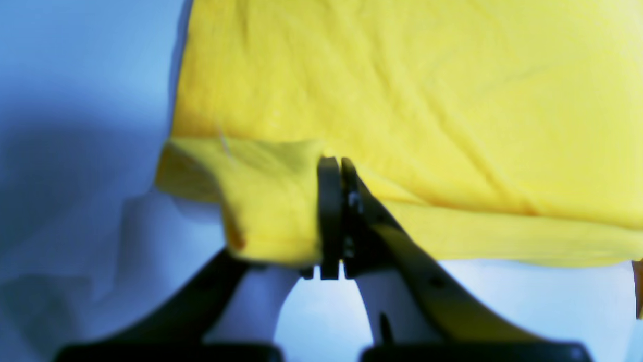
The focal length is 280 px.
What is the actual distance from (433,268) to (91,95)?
0.616ft

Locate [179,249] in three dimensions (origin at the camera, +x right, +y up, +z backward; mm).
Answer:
(-77, -37, -155)

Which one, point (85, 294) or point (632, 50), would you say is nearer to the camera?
point (85, 294)

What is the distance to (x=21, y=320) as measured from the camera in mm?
134

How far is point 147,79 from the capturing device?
163mm

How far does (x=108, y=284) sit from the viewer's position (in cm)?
14.5

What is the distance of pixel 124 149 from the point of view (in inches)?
6.12

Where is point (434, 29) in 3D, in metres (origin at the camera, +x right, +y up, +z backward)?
(0.083, 0.111, -0.207)

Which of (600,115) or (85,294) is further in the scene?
(600,115)

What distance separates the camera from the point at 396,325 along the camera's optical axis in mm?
67

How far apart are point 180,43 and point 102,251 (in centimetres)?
12.5

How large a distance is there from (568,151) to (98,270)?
1.155ft

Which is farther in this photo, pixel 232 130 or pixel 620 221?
pixel 620 221

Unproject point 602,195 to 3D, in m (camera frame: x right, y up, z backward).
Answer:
(0.249, -0.013, -0.244)

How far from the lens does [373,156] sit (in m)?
0.18

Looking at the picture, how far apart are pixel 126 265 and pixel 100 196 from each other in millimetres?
39

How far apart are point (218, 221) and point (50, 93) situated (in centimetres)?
11.1

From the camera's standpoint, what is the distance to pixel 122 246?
0.489ft

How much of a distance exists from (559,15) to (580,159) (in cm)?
13.4

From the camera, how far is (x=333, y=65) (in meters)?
0.18

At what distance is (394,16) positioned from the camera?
20.1 cm
